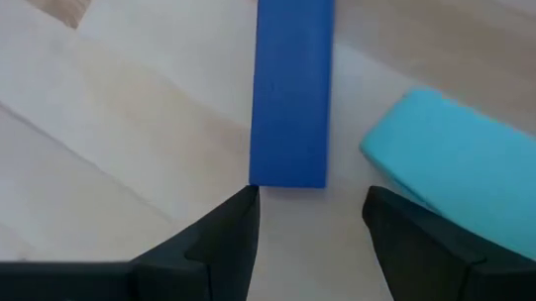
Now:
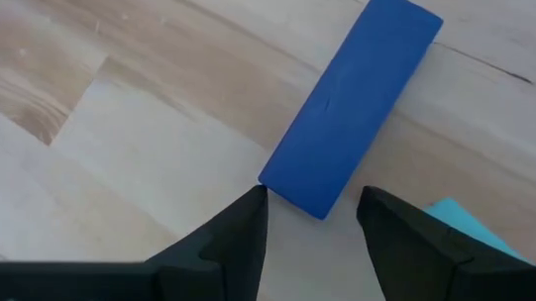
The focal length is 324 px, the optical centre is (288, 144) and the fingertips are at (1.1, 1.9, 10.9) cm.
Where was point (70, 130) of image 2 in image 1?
[93, 13]
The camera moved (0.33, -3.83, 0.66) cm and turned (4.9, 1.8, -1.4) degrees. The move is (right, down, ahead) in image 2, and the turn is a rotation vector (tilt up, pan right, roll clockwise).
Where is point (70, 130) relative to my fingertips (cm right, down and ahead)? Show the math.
Same point in image 1: (93, 13)
Lens distortion: small
Without the rotation = (93, 13) rotated by (-4.9, -1.8, 1.4) degrees = (88, 37)
Parallax in y = 37 - 130 = -93 px
Pixels from centre = 37 - 144 = -107 px
Depth = (focal length * move down - pixels from centre * move ahead) / parallax = (324 * (-3.83) - (-107) * 0.66) / (-93) = (-1240.92 - (-70.62)) / (-93) = -1170.3 / (-93) = 12.6 cm
Right of the camera = (x - centre x) * depth / focal length = (70 - 288) * 12.6 / 324 = -8.5 cm
Down from the camera = (y - centre y) * depth / focal length = (130 - 144) * 12.6 / 324 = -0.5 cm
From the fingertips = (right, down, depth) - fingertips = (-8.5, -0.5, 12.6) - (1.1, 1.9, 10.9) = (-9.6, -2.4, 1.7) cm
Would the fingertips close on that exact spot? no
